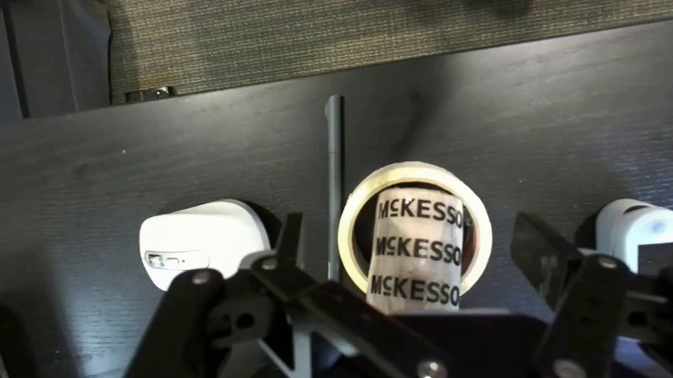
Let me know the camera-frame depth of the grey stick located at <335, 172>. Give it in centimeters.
26.6
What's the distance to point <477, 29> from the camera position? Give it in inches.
35.7
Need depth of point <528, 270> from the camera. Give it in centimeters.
14.9
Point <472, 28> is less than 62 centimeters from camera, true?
No
